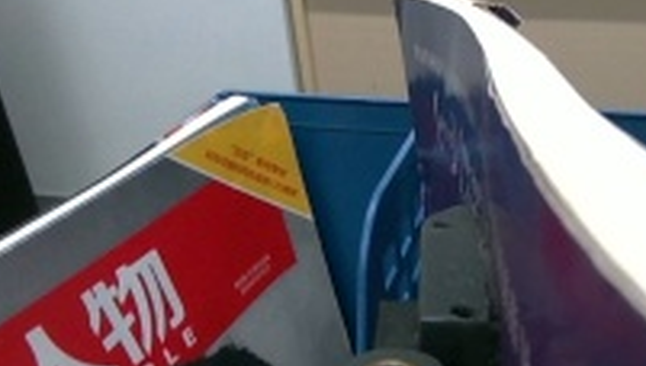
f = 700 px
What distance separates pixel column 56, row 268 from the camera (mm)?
Pixel column 56, row 268 sits about 203 millimeters away.
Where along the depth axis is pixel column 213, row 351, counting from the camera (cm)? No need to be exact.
Depth: 25 centimeters.
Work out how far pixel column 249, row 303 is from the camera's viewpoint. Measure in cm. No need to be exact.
The camera is 26 centimeters from pixel column 249, row 303.
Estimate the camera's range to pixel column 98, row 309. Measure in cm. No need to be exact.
Close to 21 centimeters.
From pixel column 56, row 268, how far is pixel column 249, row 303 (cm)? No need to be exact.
Close to 8 centimeters.
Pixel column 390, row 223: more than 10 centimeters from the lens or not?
yes
